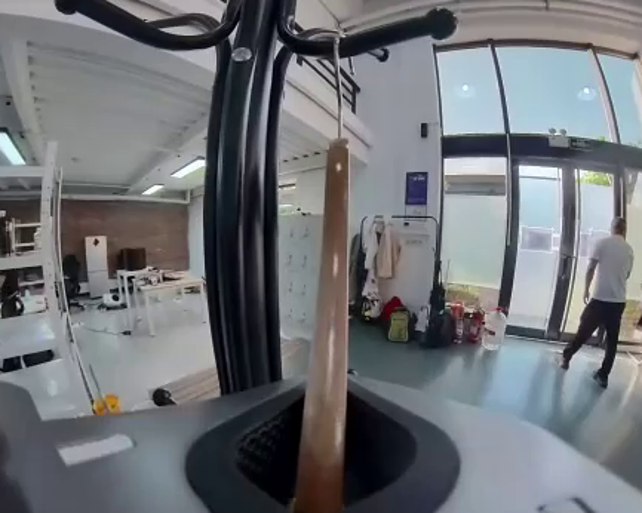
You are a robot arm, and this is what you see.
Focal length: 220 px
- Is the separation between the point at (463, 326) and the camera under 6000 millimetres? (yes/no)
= Yes.
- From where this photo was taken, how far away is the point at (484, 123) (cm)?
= 224.0
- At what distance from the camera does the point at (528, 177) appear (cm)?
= 205.0
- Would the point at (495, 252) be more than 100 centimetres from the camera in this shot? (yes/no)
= Yes.
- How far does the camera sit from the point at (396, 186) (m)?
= 2.728
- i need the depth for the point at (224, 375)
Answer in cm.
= 15.7
